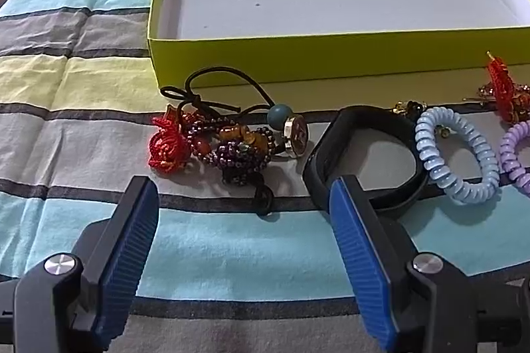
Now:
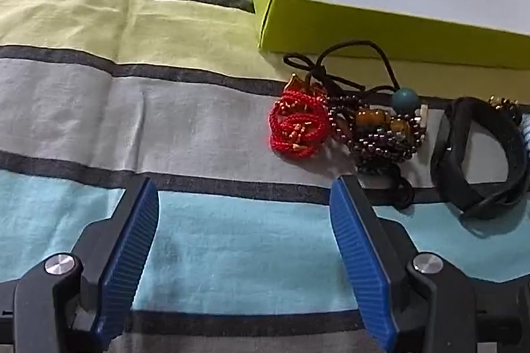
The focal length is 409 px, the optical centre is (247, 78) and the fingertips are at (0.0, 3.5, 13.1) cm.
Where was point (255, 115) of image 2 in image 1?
[143, 142]
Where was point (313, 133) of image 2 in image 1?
[172, 151]
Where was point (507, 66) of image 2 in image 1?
[446, 68]
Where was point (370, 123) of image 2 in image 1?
[228, 138]
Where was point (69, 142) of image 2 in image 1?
[6, 167]
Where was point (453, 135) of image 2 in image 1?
[322, 144]
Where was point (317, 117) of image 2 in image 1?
[177, 137]
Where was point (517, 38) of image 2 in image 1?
[452, 35]
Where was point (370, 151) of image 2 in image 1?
[223, 163]
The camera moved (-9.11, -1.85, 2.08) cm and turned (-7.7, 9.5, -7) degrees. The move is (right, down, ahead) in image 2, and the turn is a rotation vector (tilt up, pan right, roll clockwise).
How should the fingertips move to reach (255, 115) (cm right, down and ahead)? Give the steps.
Same point in image 1: (143, 142)
Lens distortion: small
With the camera's turn undone = (143, 142) rotated by (7.7, -9.5, 7) degrees = (64, 71)
Parallax in x = 64 - 255 = -191 px
Pixels from centre = 64 - 247 = -183 px
Depth = (focal length * move right - pixels from centre * move ahead) / parallax = (409 * (-9.11) - (-183) * 2.08) / (-191) = (-3725.99 - (-380.64)) / (-191) = -3345.35 / (-191) = 17.5 cm
Right of the camera = (x - centre x) * depth / focal length = (255 - 247) * 17.5 / 409 = 0.3 cm
Down from the camera = (y - centre y) * depth / focal length = (115 - 78) * 17.5 / 409 = 1.6 cm
Offset = (right, down, depth) - fingertips = (0.3, 1.6, 17.5) - (0.0, 3.5, 13.1) = (0.3, -1.9, 4.4) cm
If I closed now, would that point be between the fingertips? no
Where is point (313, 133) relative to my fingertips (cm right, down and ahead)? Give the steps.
Same point in image 1: (172, 151)
Lens distortion: small
With the camera's turn undone = (172, 151) rotated by (7.7, -9.5, 7) degrees = (95, 83)
Parallax in x = 95 - 313 = -218 px
Pixels from centre = 95 - 247 = -152 px
Depth = (focal length * move right - pixels from centre * move ahead) / parallax = (409 * (-9.11) - (-152) * 2.08) / (-218) = (-3725.99 - (-316.16)) / (-218) = -3409.83 / (-218) = 15.6 cm
Right of the camera = (x - centre x) * depth / focal length = (313 - 247) * 15.6 / 409 = 2.5 cm
Down from the camera = (y - centre y) * depth / focal length = (133 - 78) * 15.6 / 409 = 2.1 cm
Offset = (right, down, depth) - fingertips = (2.5, 2.1, 15.6) - (0.0, 3.5, 13.1) = (2.5, -1.4, 2.5) cm
If I closed now, would that point be between the fingertips? no
